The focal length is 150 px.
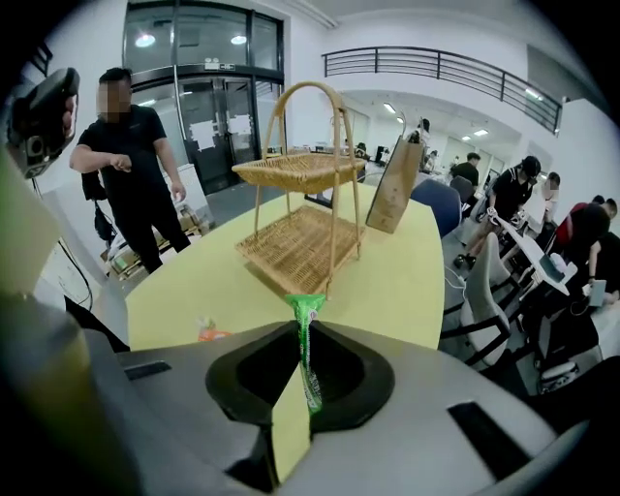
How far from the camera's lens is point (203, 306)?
0.27 metres

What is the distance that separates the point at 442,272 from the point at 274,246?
1.554 feet

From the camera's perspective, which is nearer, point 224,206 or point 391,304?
point 391,304

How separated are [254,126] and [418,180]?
11.330ft

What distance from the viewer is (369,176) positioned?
4358mm

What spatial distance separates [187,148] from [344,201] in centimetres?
310.2

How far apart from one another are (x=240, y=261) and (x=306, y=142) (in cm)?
430.5

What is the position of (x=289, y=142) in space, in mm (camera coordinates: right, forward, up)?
(-476, 3312, 2766)

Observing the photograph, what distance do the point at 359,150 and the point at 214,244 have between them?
5812mm

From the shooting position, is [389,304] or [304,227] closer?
[389,304]

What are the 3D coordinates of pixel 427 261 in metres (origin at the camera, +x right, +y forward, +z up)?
(0.355, 0.363, -0.035)

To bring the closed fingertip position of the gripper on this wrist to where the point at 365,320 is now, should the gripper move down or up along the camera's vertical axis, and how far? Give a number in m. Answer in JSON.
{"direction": "down", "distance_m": 0.083}

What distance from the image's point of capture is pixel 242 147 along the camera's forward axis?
2.70m

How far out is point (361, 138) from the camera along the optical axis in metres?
5.21

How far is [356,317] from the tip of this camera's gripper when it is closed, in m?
0.20

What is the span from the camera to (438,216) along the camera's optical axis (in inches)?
33.42

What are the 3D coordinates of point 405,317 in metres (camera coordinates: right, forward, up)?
(0.199, 0.251, -0.139)

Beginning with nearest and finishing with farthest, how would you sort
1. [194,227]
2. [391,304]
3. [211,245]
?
[391,304] → [211,245] → [194,227]

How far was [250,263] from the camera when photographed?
0.36 m

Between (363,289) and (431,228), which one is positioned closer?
(363,289)

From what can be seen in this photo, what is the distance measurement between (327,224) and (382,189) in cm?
19.1

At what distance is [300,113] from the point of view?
288.9cm

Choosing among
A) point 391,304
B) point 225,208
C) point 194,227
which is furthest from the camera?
point 225,208

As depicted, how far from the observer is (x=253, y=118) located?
247.3cm

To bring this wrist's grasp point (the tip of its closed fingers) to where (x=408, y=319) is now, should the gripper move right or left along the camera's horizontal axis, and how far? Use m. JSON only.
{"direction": "right", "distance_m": 0.212}

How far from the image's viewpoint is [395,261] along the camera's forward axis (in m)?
0.36

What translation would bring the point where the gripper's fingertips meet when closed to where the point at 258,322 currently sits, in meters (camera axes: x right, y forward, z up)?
(-0.087, 0.149, -0.086)
